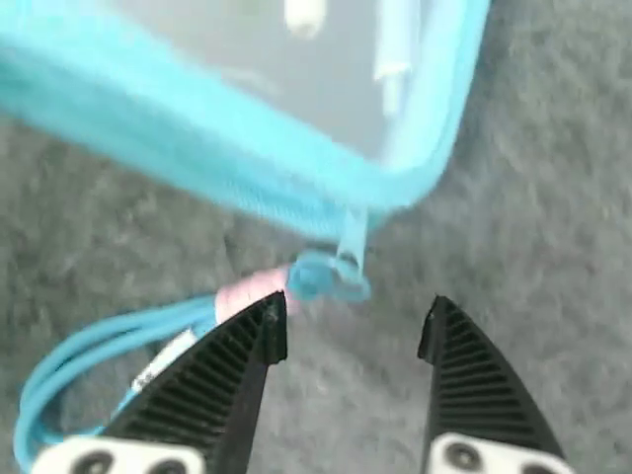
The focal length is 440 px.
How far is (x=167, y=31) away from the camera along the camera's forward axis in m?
0.16

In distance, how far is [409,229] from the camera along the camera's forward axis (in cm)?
17.3

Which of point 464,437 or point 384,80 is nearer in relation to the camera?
point 464,437

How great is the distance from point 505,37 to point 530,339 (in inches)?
4.66

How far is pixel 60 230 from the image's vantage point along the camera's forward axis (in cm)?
16.6

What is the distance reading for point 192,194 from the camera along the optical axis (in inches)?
6.60

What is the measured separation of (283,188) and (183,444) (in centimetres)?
10.1

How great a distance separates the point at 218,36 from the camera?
16.3 cm

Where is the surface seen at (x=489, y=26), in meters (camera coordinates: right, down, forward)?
(0.063, -0.081, 0.172)

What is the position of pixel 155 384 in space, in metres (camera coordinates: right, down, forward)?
(-0.035, 0.031, 0.093)

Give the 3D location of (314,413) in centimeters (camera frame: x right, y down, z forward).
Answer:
(-0.4, 6.9, 17.5)

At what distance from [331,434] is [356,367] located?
28 millimetres

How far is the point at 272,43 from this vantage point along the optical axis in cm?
16.4

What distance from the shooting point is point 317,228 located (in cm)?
16.8

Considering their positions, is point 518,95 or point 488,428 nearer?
point 488,428

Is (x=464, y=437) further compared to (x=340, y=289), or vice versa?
(x=340, y=289)

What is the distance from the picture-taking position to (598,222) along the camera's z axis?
0.578 feet

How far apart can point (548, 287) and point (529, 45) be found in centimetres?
9.5

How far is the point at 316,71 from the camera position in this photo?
16.6cm

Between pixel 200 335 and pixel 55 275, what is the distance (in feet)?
0.19

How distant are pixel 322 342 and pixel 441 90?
0.11m
